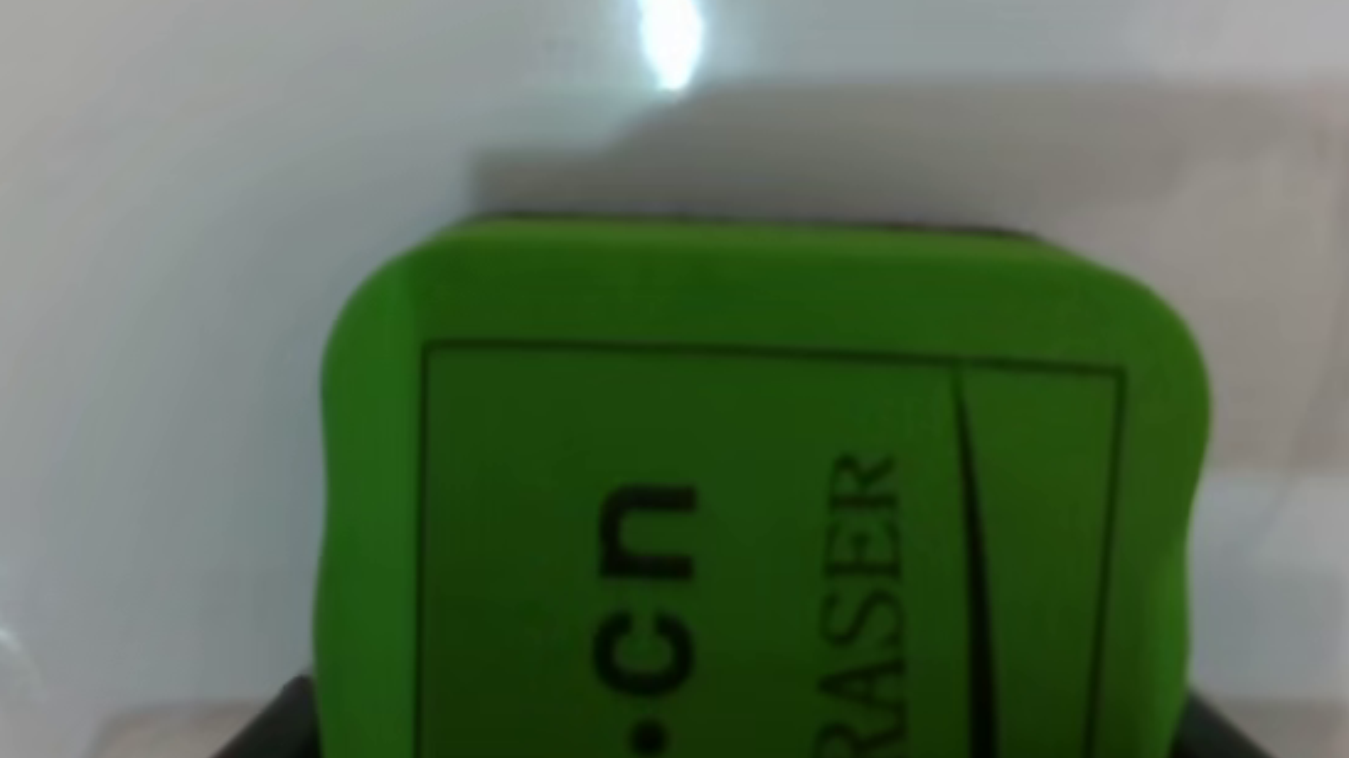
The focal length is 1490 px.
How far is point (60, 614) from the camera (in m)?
0.113
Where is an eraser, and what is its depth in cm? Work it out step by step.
Pixel: (752, 584)
Edges: (321, 584), (1187, 584)
Size in pixels = 1187 - 321 = 866 px
Real size ≈ 5.1 cm
Distance from the camera = focal length × real size / size in pixels = 1490 × 5.1 / 866 = 8.8 cm
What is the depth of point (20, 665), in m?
0.114
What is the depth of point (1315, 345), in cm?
11.3
